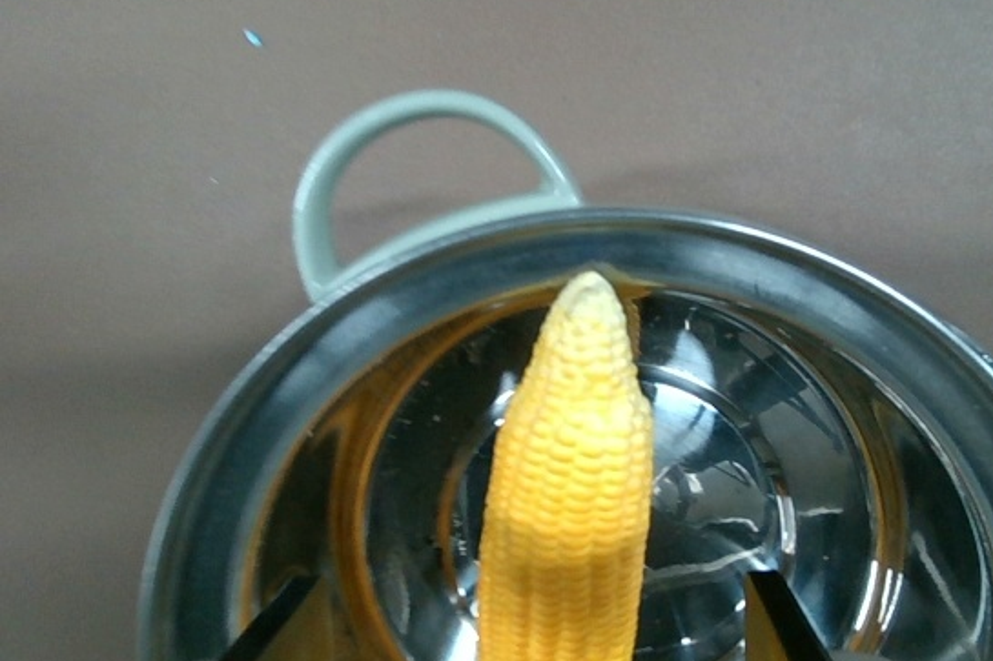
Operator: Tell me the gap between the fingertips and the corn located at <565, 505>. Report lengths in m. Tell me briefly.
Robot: My estimate: 0.019 m.
